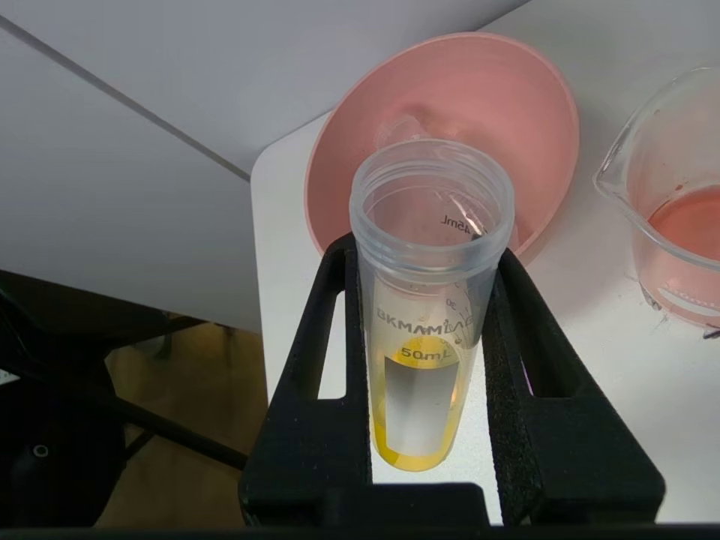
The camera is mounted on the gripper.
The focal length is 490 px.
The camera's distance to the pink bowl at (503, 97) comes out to 268 millimetres.
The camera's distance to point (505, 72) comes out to 254 millimetres.
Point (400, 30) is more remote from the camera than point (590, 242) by 68 millimetres.
